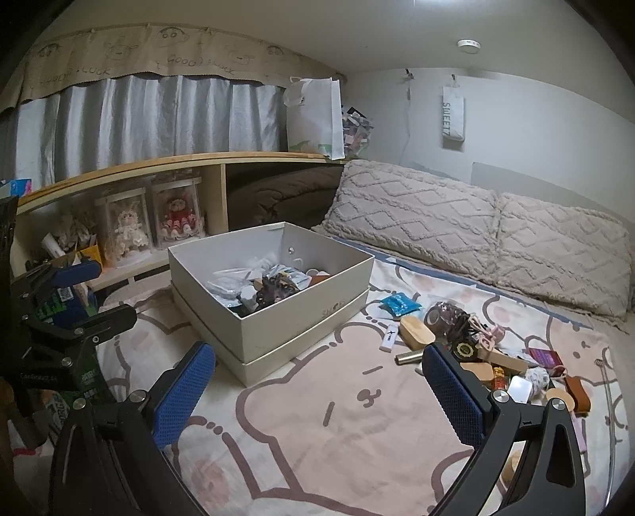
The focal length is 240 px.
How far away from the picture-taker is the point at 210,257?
1.548 feet

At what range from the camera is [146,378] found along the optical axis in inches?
10.52

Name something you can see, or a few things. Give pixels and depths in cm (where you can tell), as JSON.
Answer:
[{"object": "wooden shelf", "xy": [159, 166], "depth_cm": 49.7}, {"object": "box", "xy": [273, 302]}]

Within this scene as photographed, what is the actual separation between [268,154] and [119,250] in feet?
1.885

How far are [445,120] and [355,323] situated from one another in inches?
45.05

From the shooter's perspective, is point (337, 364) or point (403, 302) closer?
point (337, 364)

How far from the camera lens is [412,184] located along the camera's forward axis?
2.765 feet

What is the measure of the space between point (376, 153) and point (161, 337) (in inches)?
57.75

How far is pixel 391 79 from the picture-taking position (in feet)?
3.586

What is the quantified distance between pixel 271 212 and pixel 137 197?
43.9cm

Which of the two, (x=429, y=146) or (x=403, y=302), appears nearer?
(x=403, y=302)

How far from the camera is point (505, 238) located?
26.85 inches

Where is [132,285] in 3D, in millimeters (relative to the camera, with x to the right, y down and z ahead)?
(-490, 34, 504)

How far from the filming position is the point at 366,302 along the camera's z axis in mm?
530

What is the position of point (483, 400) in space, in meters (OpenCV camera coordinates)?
(0.056, 0.043, 0.061)

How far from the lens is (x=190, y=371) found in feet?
0.275

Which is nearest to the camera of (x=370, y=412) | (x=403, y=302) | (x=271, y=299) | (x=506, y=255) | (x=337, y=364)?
(x=370, y=412)

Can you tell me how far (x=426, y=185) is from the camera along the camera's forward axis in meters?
0.821
